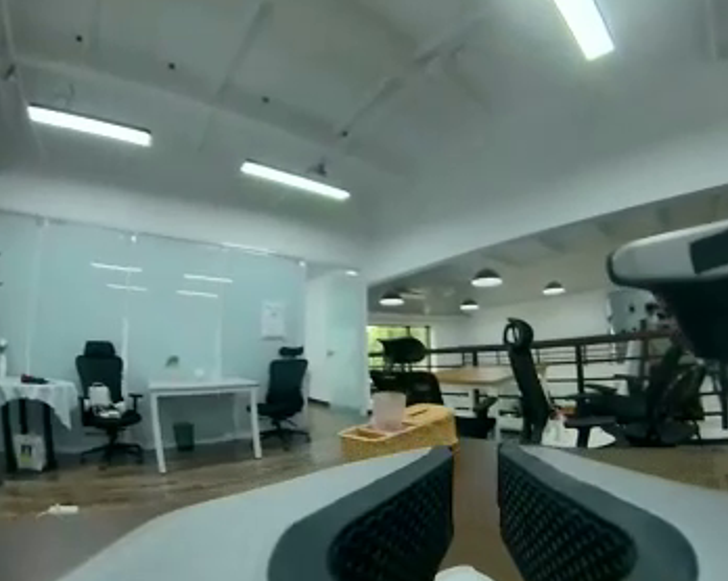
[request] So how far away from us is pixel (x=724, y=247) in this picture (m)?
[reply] 0.10
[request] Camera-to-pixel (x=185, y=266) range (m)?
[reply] 3.80
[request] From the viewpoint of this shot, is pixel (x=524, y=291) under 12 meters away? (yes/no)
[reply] Yes.
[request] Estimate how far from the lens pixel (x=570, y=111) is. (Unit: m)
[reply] 2.54
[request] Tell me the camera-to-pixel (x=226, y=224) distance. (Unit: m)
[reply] 4.17
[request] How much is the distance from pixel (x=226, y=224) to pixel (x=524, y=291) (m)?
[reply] 5.40
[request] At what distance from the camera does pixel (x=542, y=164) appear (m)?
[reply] 2.81
